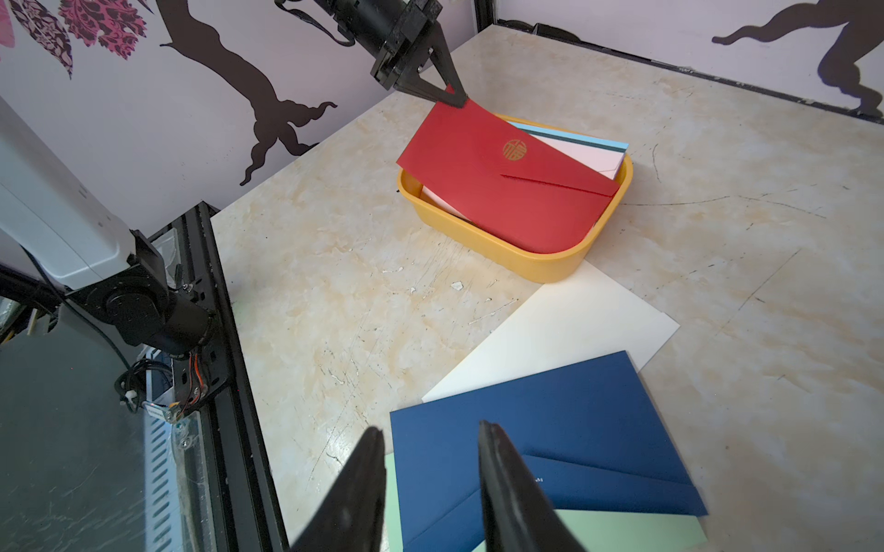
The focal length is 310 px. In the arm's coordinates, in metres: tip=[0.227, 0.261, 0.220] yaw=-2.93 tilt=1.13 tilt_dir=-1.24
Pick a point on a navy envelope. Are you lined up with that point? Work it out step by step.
Navy envelope: at (573, 420)
Spot straight below the gripper: (497, 489)
Error right in the image ≈ 0.070 m
Error up in the image ≈ 0.044 m
Image right, in the arm's axes = (cos(yaw), sin(yaw)) = (cos(-2.93), sin(-2.93)) = (-0.978, -0.210)
Image up, in the arm's axes = (-sin(yaw), cos(yaw)) = (0.210, -0.978)
Move = error right * image right + error up * image up = 0.070 * (-0.978, -0.210) + 0.044 * (0.210, -0.978) = (-0.059, -0.058) m
New position = tip + move = (0.227, 0.261) + (-0.059, -0.058) = (0.168, 0.203) m
Length of the move = sqrt((-0.059)^2 + (-0.058)^2) = 0.083 m
Lined up (within 0.02 m)? 0.083 >= 0.02, so no
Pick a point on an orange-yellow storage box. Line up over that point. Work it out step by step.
Orange-yellow storage box: at (526, 260)
Spot straight below the gripper: (497, 489)
Error right in the image ≈ 0.053 m
Error up in the image ≈ 0.166 m
Image right, in the arm's axes = (cos(yaw), sin(yaw)) = (cos(-2.93), sin(-2.93)) = (-0.978, -0.210)
Image up, in the arm's axes = (-sin(yaw), cos(yaw)) = (0.210, -0.978)
Move = error right * image right + error up * image up = 0.053 * (-0.978, -0.210) + 0.166 * (0.210, -0.978) = (-0.017, -0.173) m
New position = tip + move = (0.227, 0.261) + (-0.017, -0.173) = (0.210, 0.088) m
Length of the move = sqrt((-0.017)^2 + (-0.173)^2) = 0.174 m
Already lined up (within 0.02 m)? 0.174 >= 0.02, so no
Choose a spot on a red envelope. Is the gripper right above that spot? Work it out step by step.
Red envelope: at (502, 191)
Spot straight below the gripper: (497, 489)
Error right in the image ≈ 0.042 m
Error up in the image ≈ 0.255 m
Image right, in the arm's axes = (cos(yaw), sin(yaw)) = (cos(-2.93), sin(-2.93)) = (-0.978, -0.210)
Image up, in the arm's axes = (-sin(yaw), cos(yaw)) = (0.210, -0.978)
Move = error right * image right + error up * image up = 0.042 * (-0.978, -0.210) + 0.255 * (0.210, -0.978) = (0.012, -0.258) m
New position = tip + move = (0.227, 0.261) + (0.012, -0.258) = (0.239, 0.003) m
Length of the move = sqrt(0.012^2 + (-0.258)^2) = 0.258 m
Lined up (within 0.02 m)? 0.258 >= 0.02, so no
